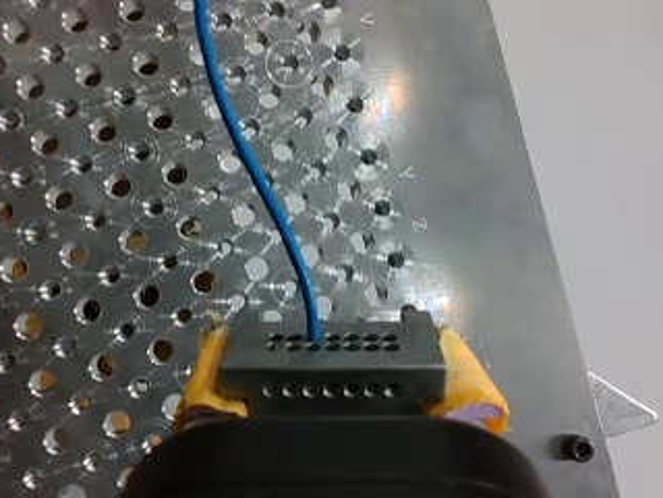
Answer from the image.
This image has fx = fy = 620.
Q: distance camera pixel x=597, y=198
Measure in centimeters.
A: about 25.7 cm
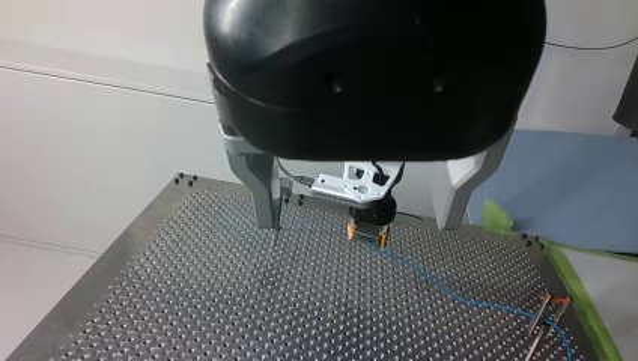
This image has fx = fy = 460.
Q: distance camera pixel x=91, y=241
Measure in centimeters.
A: about 173.4 cm
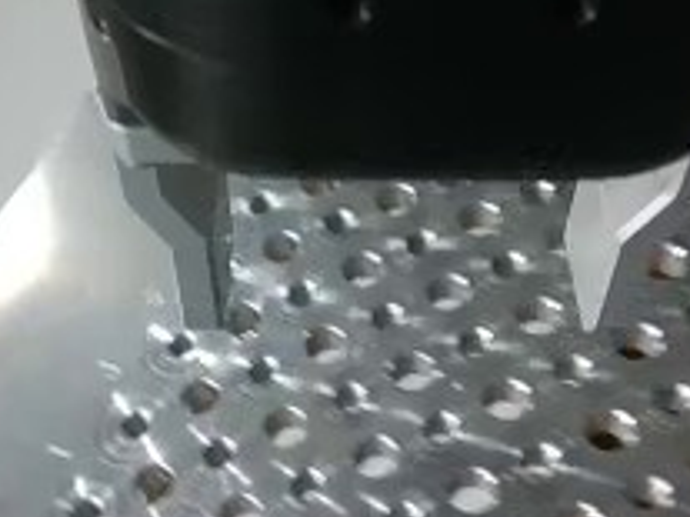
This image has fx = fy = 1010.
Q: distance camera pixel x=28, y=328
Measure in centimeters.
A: about 22.9 cm
